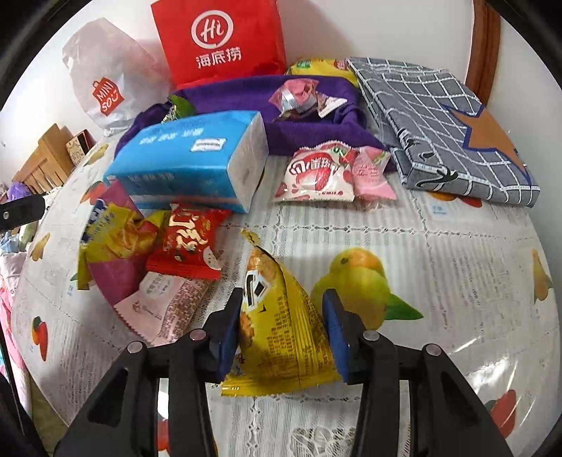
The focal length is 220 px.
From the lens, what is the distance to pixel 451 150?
0.173m

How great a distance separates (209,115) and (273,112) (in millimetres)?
131

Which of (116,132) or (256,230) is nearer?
(256,230)

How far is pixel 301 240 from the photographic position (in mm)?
161

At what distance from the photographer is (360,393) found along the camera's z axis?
0.096 meters

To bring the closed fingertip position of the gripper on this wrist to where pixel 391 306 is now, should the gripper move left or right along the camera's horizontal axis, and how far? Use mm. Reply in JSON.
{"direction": "right", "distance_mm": 69}

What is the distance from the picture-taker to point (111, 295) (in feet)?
0.379

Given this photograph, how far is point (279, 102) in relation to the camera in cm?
25.4

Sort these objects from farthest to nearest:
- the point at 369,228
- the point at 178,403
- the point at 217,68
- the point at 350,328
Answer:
the point at 217,68 > the point at 369,228 > the point at 350,328 > the point at 178,403

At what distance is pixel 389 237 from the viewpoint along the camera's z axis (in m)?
0.156

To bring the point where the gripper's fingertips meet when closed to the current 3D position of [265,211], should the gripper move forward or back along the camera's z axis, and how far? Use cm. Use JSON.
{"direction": "forward", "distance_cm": 5.0}

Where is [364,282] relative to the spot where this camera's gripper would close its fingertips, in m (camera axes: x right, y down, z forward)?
(0.053, -0.007, 0.009)

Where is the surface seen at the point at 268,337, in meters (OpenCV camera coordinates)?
(-0.007, 0.044, 0.088)

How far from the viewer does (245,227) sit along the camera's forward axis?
172 mm

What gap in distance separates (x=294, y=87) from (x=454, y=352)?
31.1cm

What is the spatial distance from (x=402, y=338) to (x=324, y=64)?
443 mm

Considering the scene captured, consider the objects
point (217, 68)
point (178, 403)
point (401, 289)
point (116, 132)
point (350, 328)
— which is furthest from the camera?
point (116, 132)

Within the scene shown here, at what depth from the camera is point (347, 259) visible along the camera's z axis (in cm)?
15.0

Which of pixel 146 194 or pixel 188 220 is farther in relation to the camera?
pixel 146 194

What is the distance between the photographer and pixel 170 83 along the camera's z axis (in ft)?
1.119

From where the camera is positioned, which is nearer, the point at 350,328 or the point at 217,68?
the point at 350,328

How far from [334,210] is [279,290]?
4.09 inches

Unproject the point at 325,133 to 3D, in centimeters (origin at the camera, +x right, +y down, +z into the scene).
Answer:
(3.8, -10.1, 18.8)

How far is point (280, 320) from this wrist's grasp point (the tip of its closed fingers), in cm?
4.0

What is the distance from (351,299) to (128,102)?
0.540 metres

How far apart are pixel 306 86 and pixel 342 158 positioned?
14.0cm

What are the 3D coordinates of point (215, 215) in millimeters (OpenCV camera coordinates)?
(-53, -17, 156)
